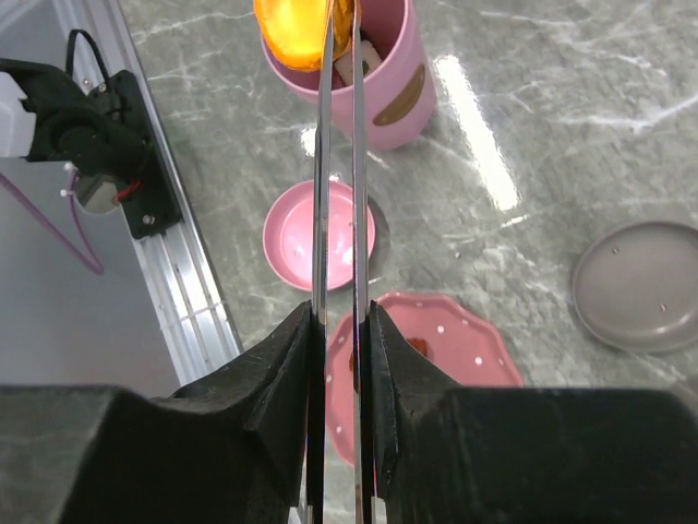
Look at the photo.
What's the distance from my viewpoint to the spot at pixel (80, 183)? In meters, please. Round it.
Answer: Roughly 0.53 m
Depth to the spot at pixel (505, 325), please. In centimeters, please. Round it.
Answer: Roughly 40 cm
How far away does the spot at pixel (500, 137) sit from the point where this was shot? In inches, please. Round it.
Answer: Roughly 16 in
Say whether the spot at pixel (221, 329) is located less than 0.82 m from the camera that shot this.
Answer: Yes
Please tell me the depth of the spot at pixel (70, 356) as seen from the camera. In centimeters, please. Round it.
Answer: Roughly 55 cm
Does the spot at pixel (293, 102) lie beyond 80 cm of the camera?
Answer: No
